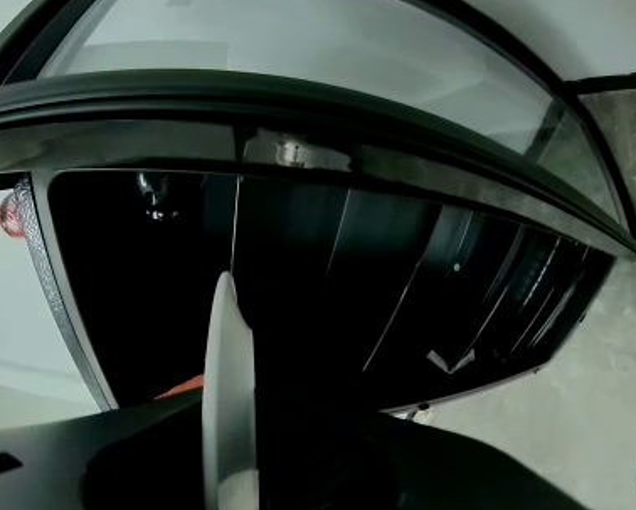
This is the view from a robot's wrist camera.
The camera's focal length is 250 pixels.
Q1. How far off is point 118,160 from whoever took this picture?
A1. 10.7 cm

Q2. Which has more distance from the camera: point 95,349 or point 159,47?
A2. point 95,349

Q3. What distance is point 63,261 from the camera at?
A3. 13.9 cm

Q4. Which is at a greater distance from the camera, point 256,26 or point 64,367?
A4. point 64,367

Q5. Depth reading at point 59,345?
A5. 47.8 cm

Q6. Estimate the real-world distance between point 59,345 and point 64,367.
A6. 9.4 cm

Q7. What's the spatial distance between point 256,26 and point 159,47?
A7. 7.5 cm

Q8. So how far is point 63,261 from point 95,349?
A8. 10.8 cm

